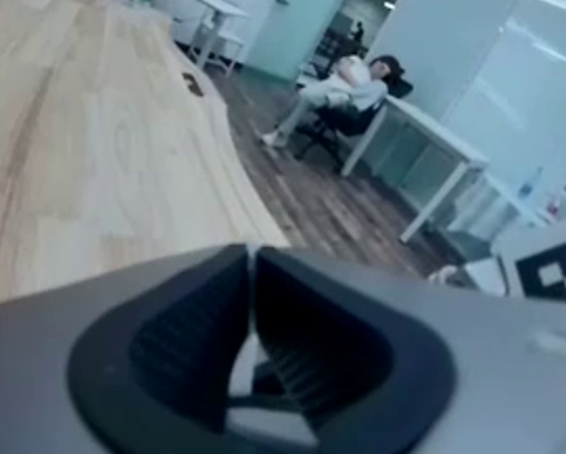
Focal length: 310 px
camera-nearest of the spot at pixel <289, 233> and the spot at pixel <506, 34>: the spot at pixel <289, 233>
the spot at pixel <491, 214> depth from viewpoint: 2.05 meters
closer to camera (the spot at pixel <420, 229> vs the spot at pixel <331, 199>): the spot at pixel <331, 199>
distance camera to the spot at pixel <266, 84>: 3.69 meters
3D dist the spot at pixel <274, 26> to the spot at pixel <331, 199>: 2.49 meters
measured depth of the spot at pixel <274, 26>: 3.33 meters
